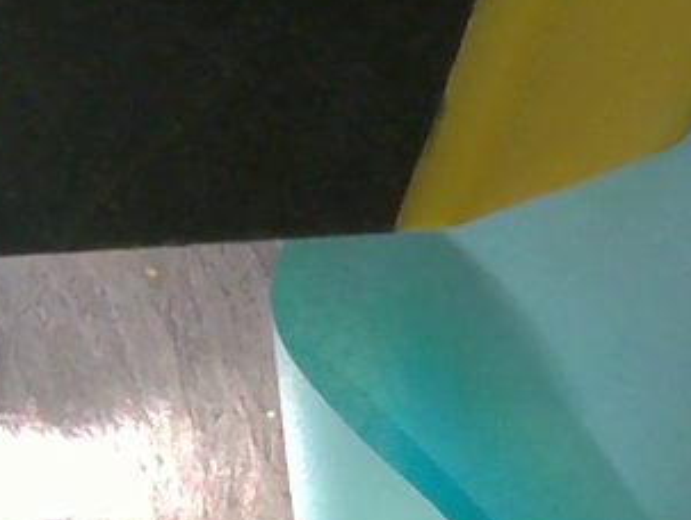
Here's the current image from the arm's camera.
What is the direct line distance between the sheet at pixel x=500, y=448 and the surface at x=543, y=309 (cm)? Roughly is fine. Answer: around 2 cm
Depth of the sheet at pixel x=500, y=448 from the viewer (cm)? Roughly is fine. Answer: around 11 cm
Calculate the distance from the surface at x=169, y=277 to the surface at x=669, y=293. Use cm. Roughly is fine. Answer: around 10 cm
